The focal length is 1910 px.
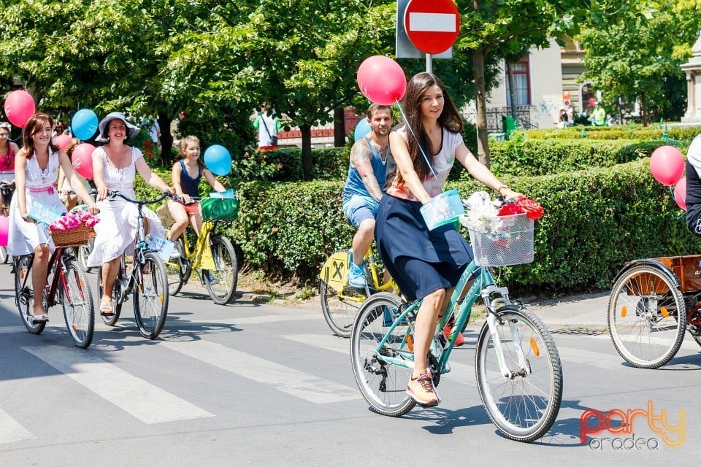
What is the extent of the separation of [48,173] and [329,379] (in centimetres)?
420

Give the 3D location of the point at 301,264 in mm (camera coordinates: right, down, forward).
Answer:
(-553, 354, 21749)

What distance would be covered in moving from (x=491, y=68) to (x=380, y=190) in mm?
45648

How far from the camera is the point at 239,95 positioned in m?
22.3

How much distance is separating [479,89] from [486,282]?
1611cm

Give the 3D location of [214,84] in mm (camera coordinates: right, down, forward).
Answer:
(-1615, -1770, 22629)

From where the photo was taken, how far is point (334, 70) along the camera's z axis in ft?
73.3

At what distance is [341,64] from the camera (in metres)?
22.6

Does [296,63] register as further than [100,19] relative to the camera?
No

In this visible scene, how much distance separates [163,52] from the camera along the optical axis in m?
25.2

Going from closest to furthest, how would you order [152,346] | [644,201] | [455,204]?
[455,204]
[152,346]
[644,201]

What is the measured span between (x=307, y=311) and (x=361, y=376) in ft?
27.8

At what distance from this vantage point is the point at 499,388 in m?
9.94

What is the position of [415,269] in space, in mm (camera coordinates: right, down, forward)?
(347, 194, 10249)

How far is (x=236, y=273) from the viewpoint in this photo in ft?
67.7

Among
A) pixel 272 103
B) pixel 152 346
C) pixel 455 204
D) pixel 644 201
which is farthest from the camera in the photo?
pixel 272 103

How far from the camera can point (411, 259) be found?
406 inches

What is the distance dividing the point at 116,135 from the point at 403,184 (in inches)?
260

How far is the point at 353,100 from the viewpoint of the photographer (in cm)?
2400

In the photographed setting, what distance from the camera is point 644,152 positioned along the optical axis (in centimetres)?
3015

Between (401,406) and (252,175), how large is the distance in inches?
651

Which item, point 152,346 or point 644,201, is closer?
point 152,346

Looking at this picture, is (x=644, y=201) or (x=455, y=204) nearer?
(x=455, y=204)
